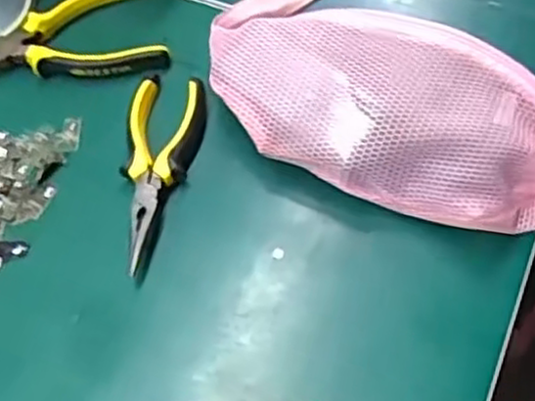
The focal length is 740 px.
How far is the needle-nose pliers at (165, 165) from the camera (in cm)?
53.0
